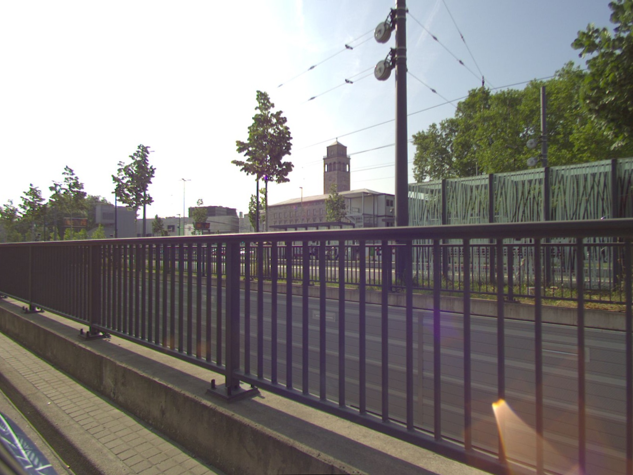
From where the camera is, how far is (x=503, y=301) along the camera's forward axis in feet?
22.0

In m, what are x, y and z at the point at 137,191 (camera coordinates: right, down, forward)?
(-8.71, -2.16, 19.42)

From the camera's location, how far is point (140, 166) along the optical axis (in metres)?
19.6

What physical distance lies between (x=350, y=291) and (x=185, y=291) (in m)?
7.18

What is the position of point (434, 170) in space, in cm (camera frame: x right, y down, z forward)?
(1564, -858, 5169)

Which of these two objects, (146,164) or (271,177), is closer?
(271,177)

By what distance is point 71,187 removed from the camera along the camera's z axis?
26326 mm

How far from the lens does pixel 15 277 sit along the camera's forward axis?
6344 millimetres

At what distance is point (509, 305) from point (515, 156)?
3795cm

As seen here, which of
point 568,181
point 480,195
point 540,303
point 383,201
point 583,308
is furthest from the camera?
point 383,201

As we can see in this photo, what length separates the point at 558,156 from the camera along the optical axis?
101 ft

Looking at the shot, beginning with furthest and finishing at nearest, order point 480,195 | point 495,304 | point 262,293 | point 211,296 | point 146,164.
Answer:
point 146,164 → point 211,296 → point 262,293 → point 480,195 → point 495,304

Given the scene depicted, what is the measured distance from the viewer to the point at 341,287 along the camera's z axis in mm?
9994

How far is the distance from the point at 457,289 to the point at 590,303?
2.09m

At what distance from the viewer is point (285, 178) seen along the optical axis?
43.1ft

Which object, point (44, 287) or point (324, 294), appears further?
point (324, 294)

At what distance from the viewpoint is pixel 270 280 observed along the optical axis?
12.5m

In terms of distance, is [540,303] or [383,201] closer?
[540,303]

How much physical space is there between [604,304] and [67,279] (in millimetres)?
7549

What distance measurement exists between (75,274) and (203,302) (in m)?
8.78

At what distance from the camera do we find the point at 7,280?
693 cm

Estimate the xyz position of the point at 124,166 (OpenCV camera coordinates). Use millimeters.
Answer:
(-9747, -3494, 20306)

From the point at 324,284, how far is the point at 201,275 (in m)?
4.66
